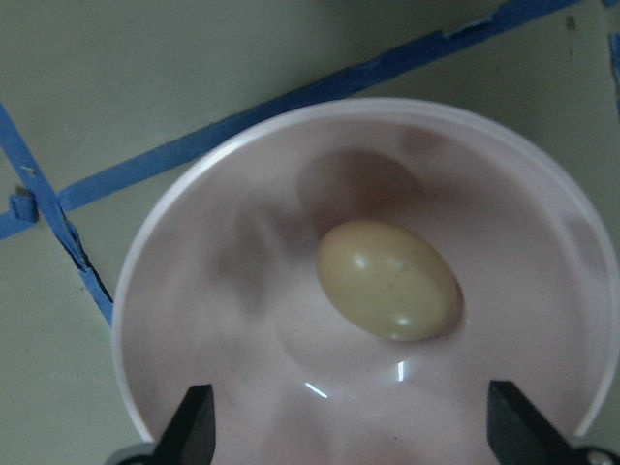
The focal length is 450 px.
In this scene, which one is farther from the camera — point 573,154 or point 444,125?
point 573,154

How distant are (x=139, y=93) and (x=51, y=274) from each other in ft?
0.295

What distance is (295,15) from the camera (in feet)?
0.550

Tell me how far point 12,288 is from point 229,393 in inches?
4.39

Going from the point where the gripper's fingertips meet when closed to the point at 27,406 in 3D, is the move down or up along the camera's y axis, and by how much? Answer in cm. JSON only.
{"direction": "down", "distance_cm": 2.7}

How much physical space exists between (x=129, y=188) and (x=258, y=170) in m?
0.060

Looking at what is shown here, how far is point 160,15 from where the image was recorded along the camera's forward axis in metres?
0.167

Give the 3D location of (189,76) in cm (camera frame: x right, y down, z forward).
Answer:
(-4.8, -6.0, 17.3)

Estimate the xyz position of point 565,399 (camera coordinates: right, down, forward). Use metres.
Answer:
(0.084, 0.056, 0.149)

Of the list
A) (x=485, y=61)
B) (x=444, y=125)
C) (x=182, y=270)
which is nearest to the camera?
(x=444, y=125)

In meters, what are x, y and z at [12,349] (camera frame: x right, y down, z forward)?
(-0.141, 0.055, 0.209)

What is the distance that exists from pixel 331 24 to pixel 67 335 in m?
0.179

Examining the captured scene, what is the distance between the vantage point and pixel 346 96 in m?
0.177

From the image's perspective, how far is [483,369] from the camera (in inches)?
7.15

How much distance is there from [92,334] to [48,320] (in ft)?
0.066

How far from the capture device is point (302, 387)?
0.197 metres

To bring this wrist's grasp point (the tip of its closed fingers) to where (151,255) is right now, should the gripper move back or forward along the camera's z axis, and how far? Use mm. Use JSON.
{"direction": "back", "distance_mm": 26}

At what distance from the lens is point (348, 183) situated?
0.584 ft

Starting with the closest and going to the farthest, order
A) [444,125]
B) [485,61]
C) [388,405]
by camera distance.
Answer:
[444,125]
[485,61]
[388,405]

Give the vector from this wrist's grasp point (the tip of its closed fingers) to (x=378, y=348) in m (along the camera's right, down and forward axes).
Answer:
(0.017, -0.007, 0.039)

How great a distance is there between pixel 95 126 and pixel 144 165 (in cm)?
2.4

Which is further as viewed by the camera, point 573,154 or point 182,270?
point 573,154

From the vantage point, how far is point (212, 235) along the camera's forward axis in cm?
16.1

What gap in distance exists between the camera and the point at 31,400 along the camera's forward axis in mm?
218

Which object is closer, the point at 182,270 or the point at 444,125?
the point at 444,125

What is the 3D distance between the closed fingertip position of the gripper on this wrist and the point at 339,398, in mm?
41

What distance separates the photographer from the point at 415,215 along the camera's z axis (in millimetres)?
182
